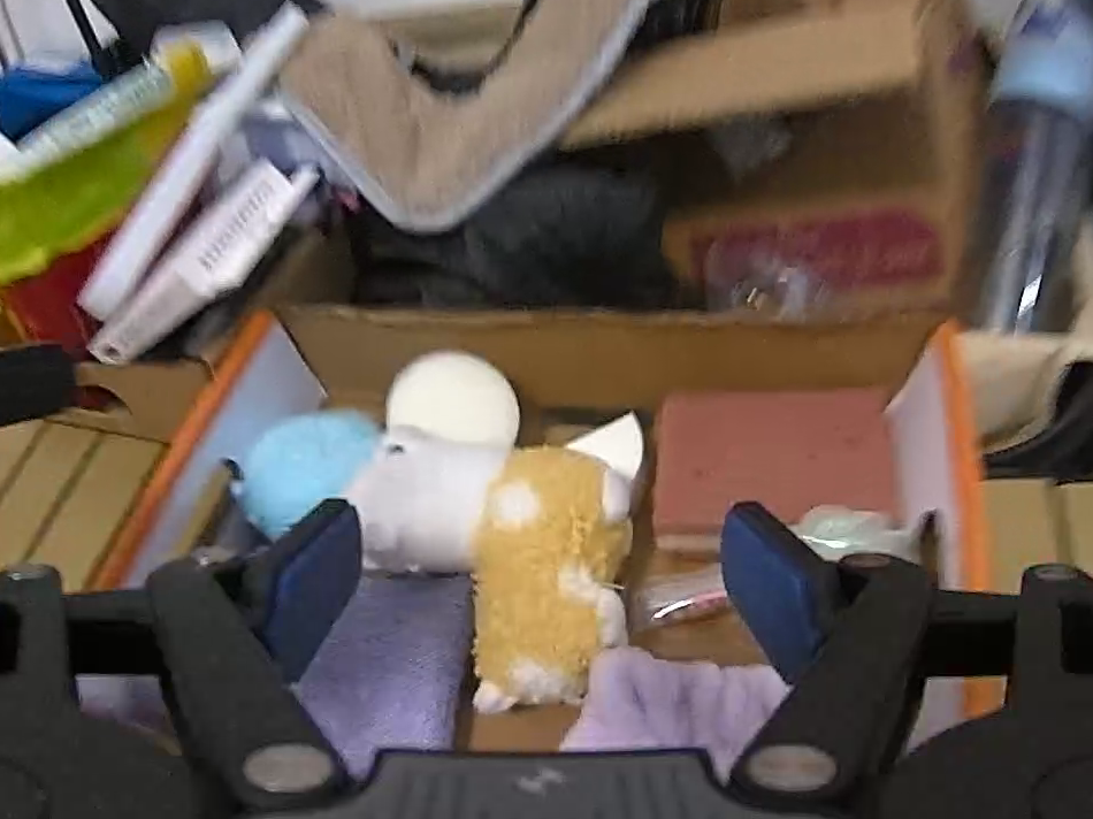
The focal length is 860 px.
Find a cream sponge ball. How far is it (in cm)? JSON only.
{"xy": [452, 396], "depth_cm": 37.4}
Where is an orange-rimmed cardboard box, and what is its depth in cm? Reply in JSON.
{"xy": [962, 476], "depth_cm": 28.1}
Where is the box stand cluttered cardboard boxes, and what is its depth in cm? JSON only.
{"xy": [830, 131], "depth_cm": 47.0}
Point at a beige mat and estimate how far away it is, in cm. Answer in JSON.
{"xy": [496, 108], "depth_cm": 47.6}
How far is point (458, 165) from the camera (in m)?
0.454
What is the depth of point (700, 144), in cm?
51.3
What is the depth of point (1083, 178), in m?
0.405
